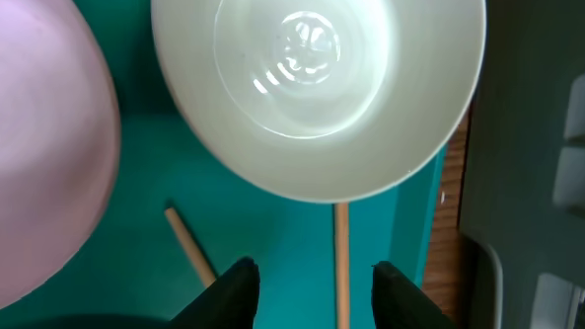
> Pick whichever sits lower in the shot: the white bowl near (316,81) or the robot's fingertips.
The robot's fingertips.
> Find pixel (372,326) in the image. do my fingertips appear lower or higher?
Higher.
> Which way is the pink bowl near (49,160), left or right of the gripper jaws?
Left.
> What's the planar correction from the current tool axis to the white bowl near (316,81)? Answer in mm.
Right by 1 mm, then up by 38 mm.
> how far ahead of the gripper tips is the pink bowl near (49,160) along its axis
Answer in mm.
44 mm.
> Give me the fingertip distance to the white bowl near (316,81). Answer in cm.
9.3 cm.
